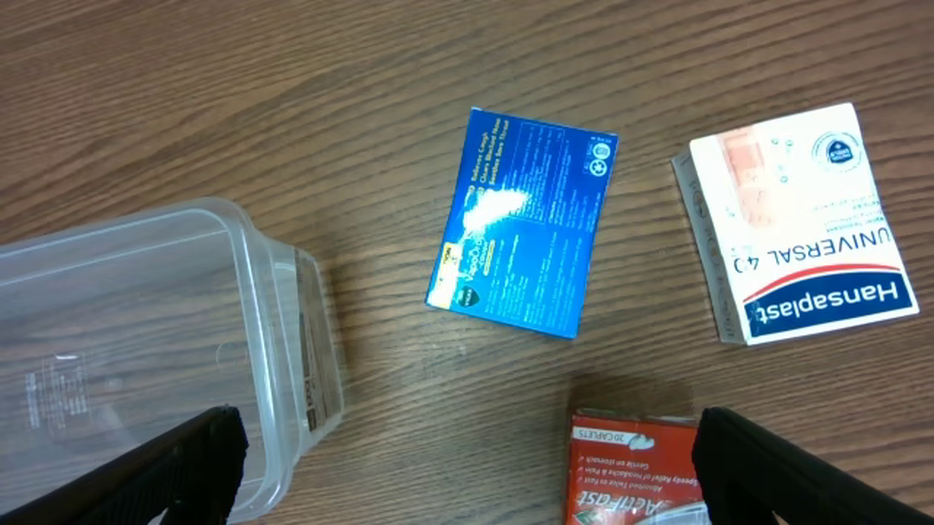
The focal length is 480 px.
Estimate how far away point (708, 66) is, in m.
0.28
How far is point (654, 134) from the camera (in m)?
0.28
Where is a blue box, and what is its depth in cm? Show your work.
Location: (536, 165)
Opposite edges: (500, 322), (542, 123)
Apparent size = √((542 − 500)² + (322 − 123)²) = 203 px
Physical size ≈ 11.0 cm
Depth = focal length × physical size / apparent size = 480 × 11.0 / 203 = 26.0 cm
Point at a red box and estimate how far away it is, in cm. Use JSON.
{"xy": [634, 486], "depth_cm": 23.0}
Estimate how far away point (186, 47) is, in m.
0.32
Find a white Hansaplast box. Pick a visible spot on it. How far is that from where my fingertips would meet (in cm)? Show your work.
Where the fingertips would meet: pixel (461, 434), depth ≈ 9.5 cm
White Hansaplast box: pixel (793, 232), depth ≈ 23.0 cm
Ahead = object depth − fingertip depth = 23.0 − 9.5 = 13.5 cm
Right of the fingertips ≈ 16.2 cm
Down from the fingertips ≈ -4.9 cm
Straight-line distance = √(ahead² + right² + down²) = √(13.5² + 16.2² + (-4.9)²) = 21.6 cm
